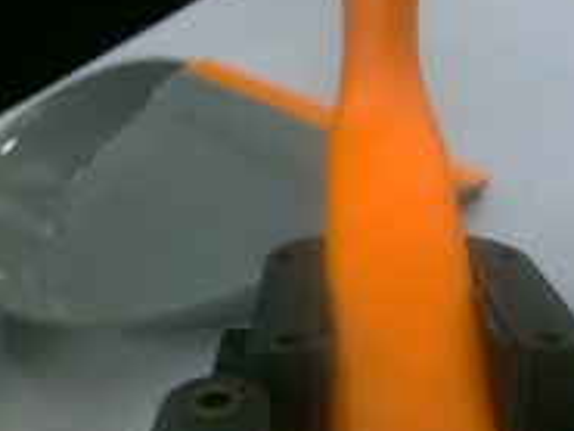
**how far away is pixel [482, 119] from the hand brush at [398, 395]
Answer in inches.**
8.0 inches

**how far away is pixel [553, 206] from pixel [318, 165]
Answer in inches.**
3.4 inches

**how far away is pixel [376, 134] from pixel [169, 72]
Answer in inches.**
10.2 inches

